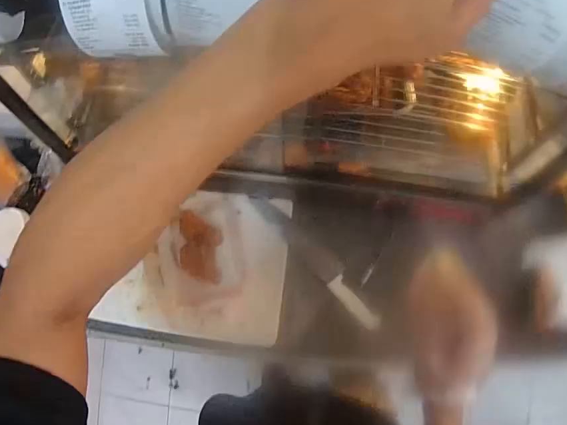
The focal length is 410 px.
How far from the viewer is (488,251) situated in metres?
0.745

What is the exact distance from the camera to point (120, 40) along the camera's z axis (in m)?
0.296

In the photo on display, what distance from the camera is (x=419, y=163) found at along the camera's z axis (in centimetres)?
71.6

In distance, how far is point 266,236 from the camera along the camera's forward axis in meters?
0.820

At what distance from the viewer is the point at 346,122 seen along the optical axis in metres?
0.721

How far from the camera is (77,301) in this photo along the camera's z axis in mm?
218

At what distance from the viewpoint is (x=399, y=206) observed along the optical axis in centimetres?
74.6

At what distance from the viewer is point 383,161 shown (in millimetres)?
726

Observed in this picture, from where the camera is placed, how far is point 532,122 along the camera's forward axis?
0.606m
